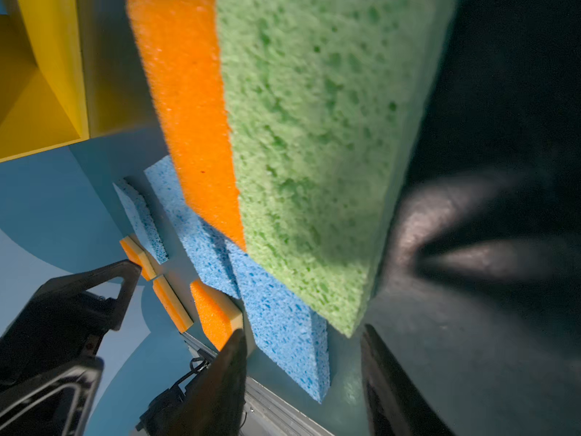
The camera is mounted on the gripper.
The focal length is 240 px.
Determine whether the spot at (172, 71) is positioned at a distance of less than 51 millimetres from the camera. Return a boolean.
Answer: False
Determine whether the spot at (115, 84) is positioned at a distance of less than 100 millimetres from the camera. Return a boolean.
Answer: False
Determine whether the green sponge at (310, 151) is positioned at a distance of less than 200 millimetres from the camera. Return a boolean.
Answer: True
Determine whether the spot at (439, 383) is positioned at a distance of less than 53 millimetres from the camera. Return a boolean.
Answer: False
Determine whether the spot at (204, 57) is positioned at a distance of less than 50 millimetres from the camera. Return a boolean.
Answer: False
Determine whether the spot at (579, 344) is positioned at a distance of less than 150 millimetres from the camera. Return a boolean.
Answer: True
